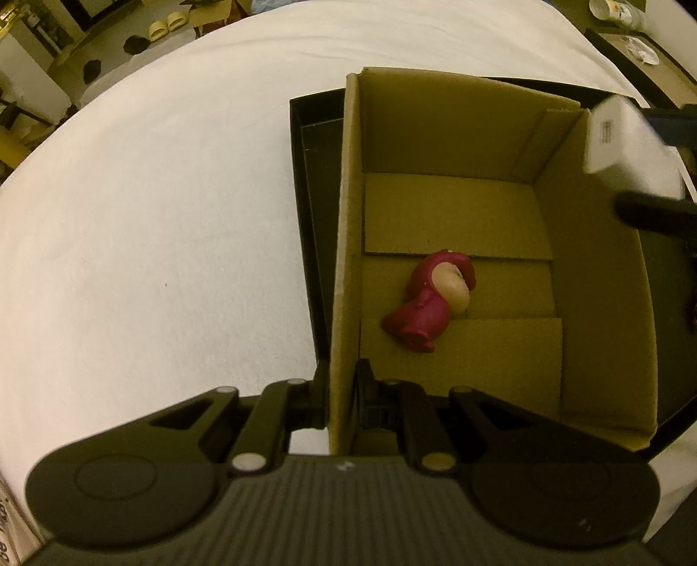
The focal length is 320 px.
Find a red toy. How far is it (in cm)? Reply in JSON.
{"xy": [441, 281], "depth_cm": 16.2}
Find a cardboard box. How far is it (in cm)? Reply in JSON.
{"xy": [473, 166], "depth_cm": 20.0}
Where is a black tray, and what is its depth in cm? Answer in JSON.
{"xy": [316, 115], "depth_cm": 24.2}
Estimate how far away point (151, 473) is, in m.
0.047
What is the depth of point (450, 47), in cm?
26.5
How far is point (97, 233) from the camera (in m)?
0.253
